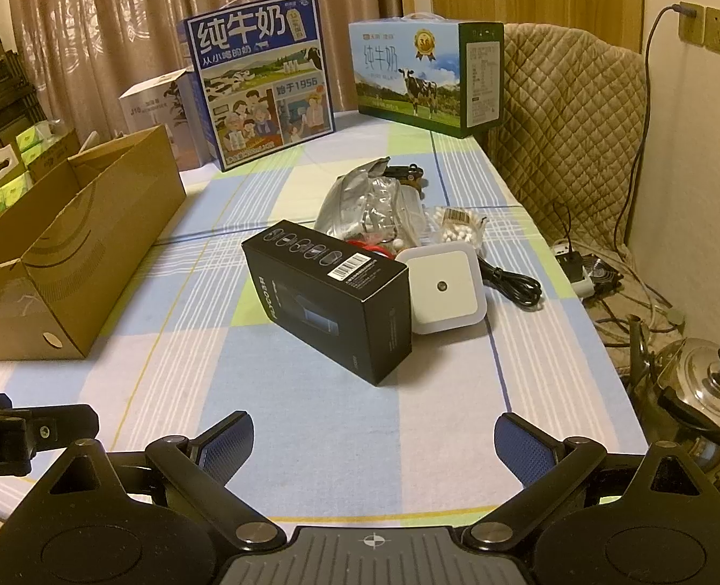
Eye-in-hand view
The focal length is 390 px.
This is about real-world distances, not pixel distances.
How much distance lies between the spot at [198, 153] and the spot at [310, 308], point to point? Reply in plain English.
I'd say 547 millimeters.
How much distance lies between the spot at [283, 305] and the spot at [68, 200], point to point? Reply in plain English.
I'd say 522 millimeters.
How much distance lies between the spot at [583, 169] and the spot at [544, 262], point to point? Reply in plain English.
I'd say 599 millimeters.
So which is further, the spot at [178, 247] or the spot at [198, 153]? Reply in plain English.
The spot at [198, 153] lies farther out.
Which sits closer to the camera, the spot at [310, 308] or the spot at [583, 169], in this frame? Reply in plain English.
The spot at [310, 308], it seems.
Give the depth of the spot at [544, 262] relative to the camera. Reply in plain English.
I'd estimate 369 millimeters.
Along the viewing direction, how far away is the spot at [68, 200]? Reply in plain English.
Close to 539 millimeters.
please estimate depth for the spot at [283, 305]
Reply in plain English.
311 millimeters.
